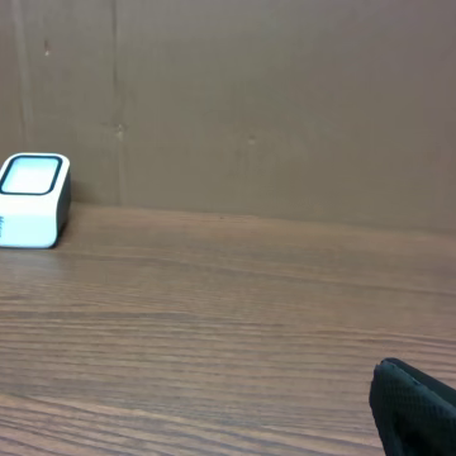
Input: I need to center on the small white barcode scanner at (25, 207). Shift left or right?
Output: left
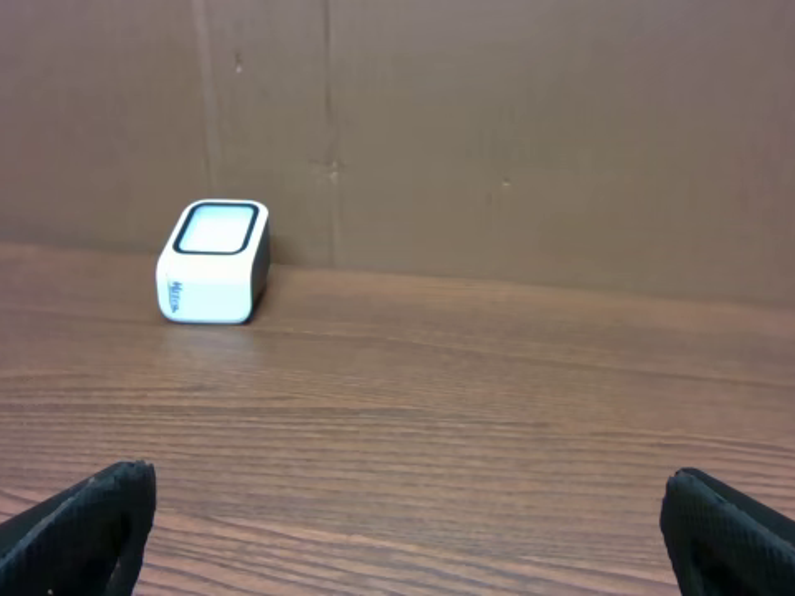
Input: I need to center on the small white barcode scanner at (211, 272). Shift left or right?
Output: left
